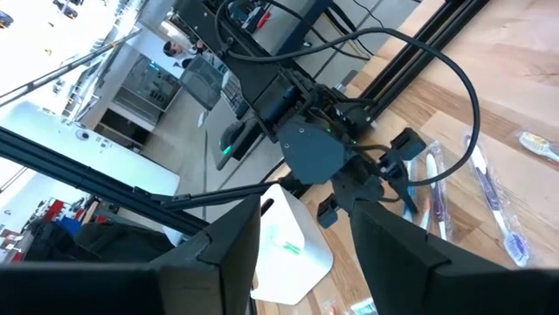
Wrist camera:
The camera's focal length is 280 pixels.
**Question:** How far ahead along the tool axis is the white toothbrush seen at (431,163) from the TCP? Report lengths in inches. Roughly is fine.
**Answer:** about 12 in

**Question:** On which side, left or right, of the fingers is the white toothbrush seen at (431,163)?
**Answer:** right

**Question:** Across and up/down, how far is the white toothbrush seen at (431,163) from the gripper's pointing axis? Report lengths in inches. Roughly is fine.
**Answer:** 9 in right / 4 in down

